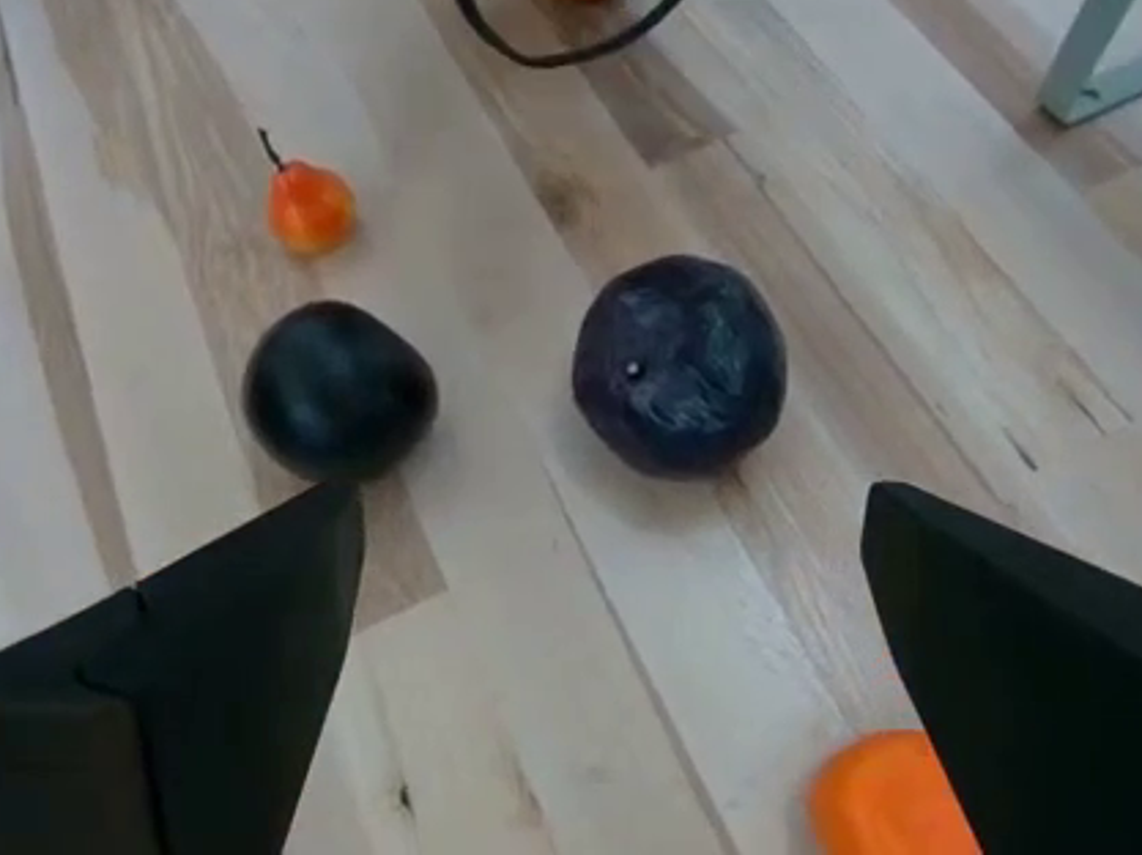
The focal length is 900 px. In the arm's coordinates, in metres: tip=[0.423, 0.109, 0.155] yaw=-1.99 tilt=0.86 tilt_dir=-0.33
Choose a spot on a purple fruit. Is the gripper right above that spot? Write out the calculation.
Purple fruit: pixel (677, 363)
Spot straight below the gripper: (633, 710)
Offset right in the picture ≈ 0.016 m
Offset up in the picture ≈ 0.082 m
Picture right, in the arm's axes = (cos(yaw), sin(yaw)) = (cos(-1.99), sin(-1.99)) = (-0.407, -0.913)
Picture up, in the arm's axes = (-sin(yaw), cos(yaw)) = (0.913, -0.407)
Move = offset right × picture right + offset up × picture up = 0.016 × (-0.407, -0.913) + 0.082 × (0.913, -0.407) = (0.068, -0.048) m
New position = tip + move = (0.423, 0.109) + (0.068, -0.048) = (0.491, 0.061) m
Length of the move = √(0.068² + (-0.048)²) = 0.083 m
Lined up (within 0.02 m)? 0.083 ≥ 0.02, so no
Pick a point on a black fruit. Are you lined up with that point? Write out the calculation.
Black fruit: pixel (340, 390)
Spot straight below the gripper: (633, 710)
Offset right in the picture ≈ -0.079 m
Offset up in the picture ≈ 0.079 m
Picture right, in the arm's axes = (cos(yaw), sin(yaw)) = (cos(-1.99), sin(-1.99)) = (-0.407, -0.913)
Picture up, in the arm's axes = (-sin(yaw), cos(yaw)) = (0.913, -0.407)
Move = offset right × picture right + offset up × picture up = -0.079 × (-0.407, -0.913) + 0.079 × (0.913, -0.407) = (0.104, 0.040) m
New position = tip + move = (0.423, 0.109) + (0.104, 0.040) = (0.527, 0.149) m
Length of the move = √(0.104² + 0.040²) = 0.111 m
Lined up (within 0.02 m)? 0.111 ≥ 0.02, so no
